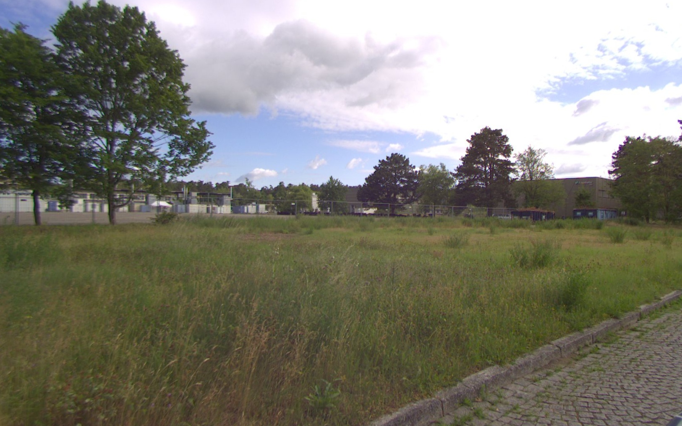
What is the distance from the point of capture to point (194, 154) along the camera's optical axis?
24603 mm

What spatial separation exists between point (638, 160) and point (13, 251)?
5447 cm

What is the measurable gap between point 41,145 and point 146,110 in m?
5.45

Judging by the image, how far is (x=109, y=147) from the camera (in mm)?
22564

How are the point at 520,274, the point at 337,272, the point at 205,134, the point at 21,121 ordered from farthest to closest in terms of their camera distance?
the point at 205,134
the point at 21,121
the point at 520,274
the point at 337,272

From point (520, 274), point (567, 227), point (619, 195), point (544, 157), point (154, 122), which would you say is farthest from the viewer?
point (544, 157)

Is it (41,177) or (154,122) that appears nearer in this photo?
(41,177)

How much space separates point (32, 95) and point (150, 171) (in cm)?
619

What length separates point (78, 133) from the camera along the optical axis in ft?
70.2

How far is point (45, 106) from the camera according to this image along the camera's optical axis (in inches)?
774

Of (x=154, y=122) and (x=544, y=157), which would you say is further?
(x=544, y=157)

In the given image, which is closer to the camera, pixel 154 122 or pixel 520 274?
pixel 520 274

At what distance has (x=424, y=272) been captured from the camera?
7.49 m

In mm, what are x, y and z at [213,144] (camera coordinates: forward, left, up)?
(25697, 7732, 4024)

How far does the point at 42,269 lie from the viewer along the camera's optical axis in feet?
21.9

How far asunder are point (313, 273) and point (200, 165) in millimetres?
19527

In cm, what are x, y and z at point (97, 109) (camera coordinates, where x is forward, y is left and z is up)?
(2064, 1182, 484)

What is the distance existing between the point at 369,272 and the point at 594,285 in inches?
150

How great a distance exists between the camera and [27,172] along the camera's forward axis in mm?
20249

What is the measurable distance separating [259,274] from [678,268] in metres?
9.96

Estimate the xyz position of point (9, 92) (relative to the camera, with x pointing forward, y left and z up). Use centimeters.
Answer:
(1812, 1407, 492)

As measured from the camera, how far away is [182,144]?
24.8 metres

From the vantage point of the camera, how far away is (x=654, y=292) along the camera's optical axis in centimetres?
718
